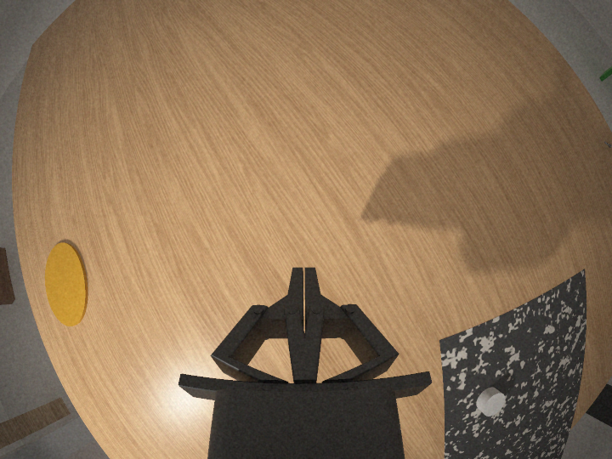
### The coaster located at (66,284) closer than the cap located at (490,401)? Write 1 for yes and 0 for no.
0

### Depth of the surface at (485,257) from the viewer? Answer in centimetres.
18.0 centimetres.

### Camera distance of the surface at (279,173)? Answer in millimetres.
Depth: 199 millimetres.

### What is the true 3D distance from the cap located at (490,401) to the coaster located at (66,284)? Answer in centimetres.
I get 43.8 centimetres.

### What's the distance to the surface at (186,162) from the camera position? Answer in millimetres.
About 206 millimetres.

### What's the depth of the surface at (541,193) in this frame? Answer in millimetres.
Maybe 181 millimetres.

